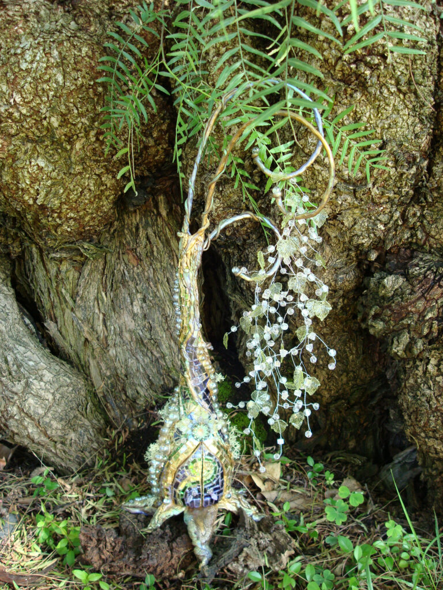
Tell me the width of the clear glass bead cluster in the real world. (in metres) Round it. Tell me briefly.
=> Approximately 0.10 metres.
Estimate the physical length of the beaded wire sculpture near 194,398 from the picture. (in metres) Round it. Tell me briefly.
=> 0.45 metres end to end.
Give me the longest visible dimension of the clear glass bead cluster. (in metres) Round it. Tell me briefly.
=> It comes to about 0.23 metres.
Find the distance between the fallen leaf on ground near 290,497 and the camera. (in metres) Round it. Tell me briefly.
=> Roughly 0.68 metres from the viewpoint.
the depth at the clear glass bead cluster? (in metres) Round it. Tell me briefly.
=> The camera is 0.60 metres from the clear glass bead cluster.
